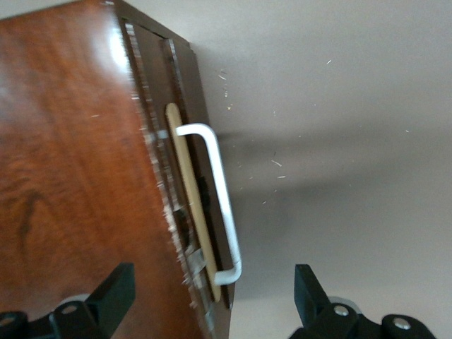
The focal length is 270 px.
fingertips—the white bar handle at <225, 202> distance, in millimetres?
About 92 mm from the white bar handle at <225, 202>.
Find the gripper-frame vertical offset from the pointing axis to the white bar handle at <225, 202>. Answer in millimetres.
The gripper's vertical error to the white bar handle at <225, 202>, expressed in its own frame, is 28 mm up.
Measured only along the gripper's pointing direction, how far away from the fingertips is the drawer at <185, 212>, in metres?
It's 0.066 m.
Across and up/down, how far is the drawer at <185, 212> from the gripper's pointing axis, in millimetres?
The alignment correction needed for the drawer at <185, 212> in the gripper's frame is 25 mm left and 24 mm up.
